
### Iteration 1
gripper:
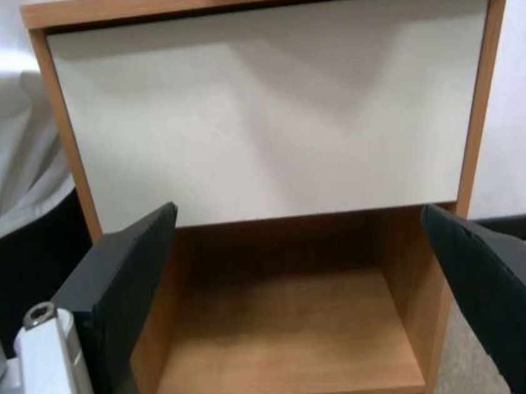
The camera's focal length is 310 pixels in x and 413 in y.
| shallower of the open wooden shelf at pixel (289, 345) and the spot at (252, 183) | spot at (252, 183) |

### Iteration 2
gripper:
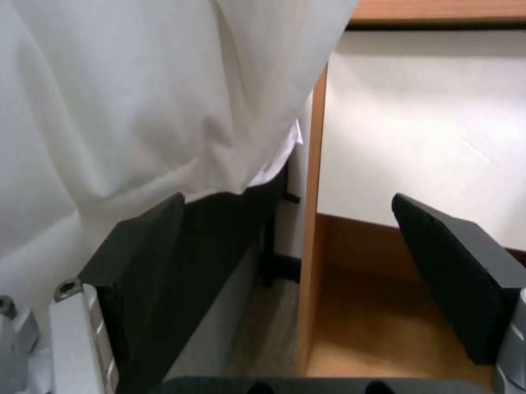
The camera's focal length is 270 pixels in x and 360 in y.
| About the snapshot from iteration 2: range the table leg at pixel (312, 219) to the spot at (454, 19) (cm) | 18.4 |
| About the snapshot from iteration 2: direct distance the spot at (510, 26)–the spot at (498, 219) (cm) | 12.2 |

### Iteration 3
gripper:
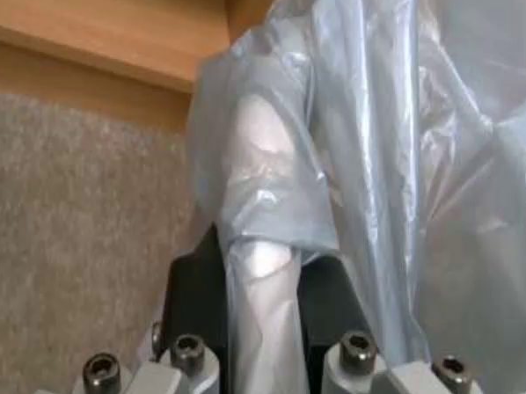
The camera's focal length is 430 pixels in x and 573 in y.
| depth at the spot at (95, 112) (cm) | 40.4 |
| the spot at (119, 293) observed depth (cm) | 35.5 |
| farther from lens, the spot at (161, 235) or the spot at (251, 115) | spot at (161, 235) |

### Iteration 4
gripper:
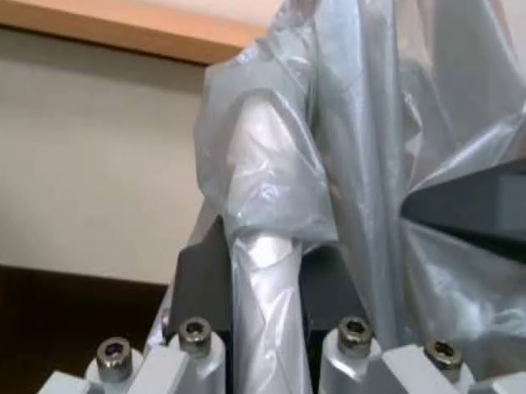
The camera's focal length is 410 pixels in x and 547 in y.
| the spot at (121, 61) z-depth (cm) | 28.3 |
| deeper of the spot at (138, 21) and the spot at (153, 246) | spot at (153, 246) |
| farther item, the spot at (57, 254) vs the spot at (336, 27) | spot at (57, 254) |
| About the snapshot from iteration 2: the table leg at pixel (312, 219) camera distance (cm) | 30.6 |

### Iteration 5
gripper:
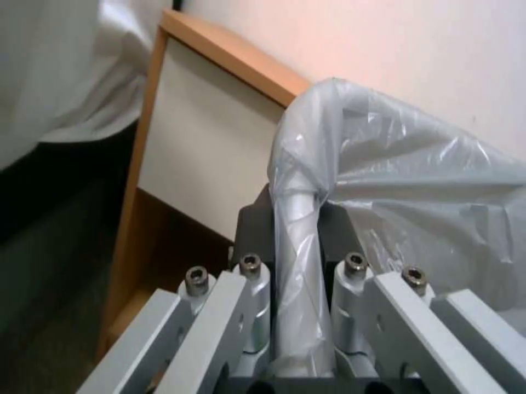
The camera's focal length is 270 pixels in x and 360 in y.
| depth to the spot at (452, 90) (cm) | 56.0 |
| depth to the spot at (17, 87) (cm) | 21.4 |
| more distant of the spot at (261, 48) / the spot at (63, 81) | spot at (261, 48) |
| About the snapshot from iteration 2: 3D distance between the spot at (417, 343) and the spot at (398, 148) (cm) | 32.1 |
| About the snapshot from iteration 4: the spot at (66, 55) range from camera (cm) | 27.5 |
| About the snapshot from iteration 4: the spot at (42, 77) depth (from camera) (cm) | 27.6 |
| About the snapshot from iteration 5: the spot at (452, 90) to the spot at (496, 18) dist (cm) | 11.5 |
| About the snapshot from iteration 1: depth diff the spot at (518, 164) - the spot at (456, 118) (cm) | 34.9 |
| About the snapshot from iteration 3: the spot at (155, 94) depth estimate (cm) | 40.4 |
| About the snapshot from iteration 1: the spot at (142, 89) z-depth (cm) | 25.7 |
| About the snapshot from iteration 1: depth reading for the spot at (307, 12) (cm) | 23.2 |
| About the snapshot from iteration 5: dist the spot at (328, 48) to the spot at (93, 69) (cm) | 43.7 |
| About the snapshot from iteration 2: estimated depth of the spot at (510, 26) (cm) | 21.3 |
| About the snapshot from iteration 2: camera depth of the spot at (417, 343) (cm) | 45.0 |
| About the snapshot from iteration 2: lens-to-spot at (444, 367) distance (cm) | 41.3 |
